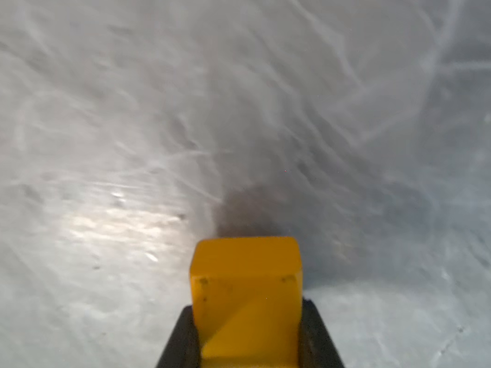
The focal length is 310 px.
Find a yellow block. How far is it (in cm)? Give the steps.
Position in the image: (245, 271)
Edge pixels: (198, 333), (298, 333)
Apparent span = 298 - 198 = 100 px
Real span: about 2.7 cm
Distance = focal length * real span / apparent span = 310 * 2.7 / 100 = 8.4 cm
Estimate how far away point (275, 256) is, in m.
0.085
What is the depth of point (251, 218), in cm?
9.8
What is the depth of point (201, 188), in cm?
9.6
